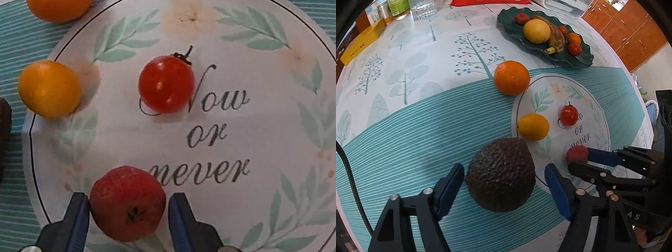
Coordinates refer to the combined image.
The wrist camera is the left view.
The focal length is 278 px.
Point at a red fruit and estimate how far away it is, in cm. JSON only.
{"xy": [128, 203], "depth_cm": 10.9}
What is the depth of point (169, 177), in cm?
13.9
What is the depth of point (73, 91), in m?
0.145
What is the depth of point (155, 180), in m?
0.118
